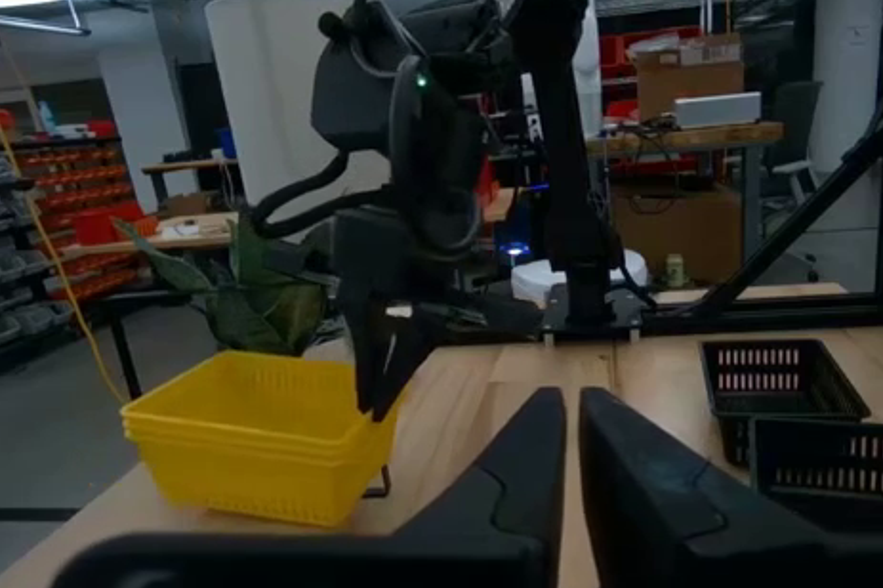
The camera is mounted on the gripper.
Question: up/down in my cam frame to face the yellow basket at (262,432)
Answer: Down, as the camera sees it.

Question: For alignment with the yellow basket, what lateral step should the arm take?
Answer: Should be 17.2 centimeters left.

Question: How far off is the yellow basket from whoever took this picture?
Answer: The camera is 37.9 centimeters from the yellow basket.

